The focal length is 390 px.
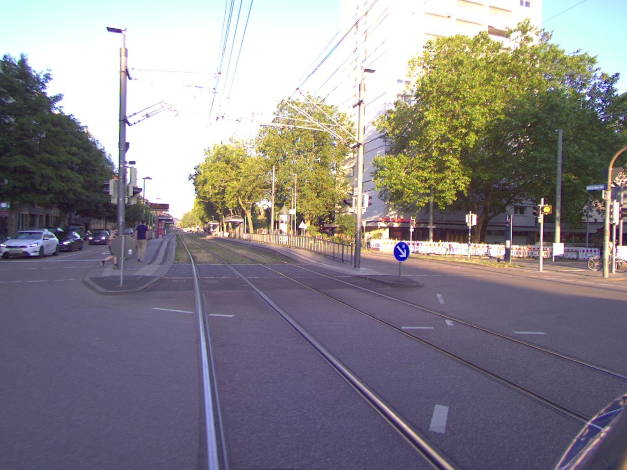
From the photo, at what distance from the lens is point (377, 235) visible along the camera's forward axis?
4691 cm

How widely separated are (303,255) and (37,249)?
14038 mm

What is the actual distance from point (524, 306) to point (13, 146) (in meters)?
32.6

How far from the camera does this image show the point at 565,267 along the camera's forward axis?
21251 millimetres

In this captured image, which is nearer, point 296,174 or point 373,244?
point 373,244

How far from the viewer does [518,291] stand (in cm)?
1085

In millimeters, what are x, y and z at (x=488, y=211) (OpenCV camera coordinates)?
(21903, -2858, 50548)

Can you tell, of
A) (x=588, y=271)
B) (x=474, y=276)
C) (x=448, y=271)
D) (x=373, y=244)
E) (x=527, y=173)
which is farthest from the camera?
(x=373, y=244)

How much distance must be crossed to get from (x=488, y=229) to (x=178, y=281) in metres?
48.0

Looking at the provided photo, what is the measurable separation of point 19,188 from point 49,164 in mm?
3127

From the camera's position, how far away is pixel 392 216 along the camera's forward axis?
52.9 metres

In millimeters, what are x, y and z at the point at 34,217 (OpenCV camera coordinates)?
(-34922, -2063, 46270)

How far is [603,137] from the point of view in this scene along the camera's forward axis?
117 feet

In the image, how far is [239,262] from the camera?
17704mm

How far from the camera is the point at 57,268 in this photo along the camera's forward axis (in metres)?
13.4

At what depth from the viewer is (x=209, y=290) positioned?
933 centimetres

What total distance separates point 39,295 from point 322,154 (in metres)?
49.9

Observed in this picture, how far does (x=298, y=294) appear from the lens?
9206 mm

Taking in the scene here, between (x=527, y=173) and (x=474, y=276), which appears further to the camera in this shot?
(x=527, y=173)

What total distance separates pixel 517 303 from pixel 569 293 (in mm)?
2962

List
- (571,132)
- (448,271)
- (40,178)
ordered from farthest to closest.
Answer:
(571,132)
(40,178)
(448,271)

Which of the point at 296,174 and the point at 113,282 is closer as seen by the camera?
the point at 113,282

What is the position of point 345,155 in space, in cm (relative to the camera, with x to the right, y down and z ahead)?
(505, -1222, 6219)
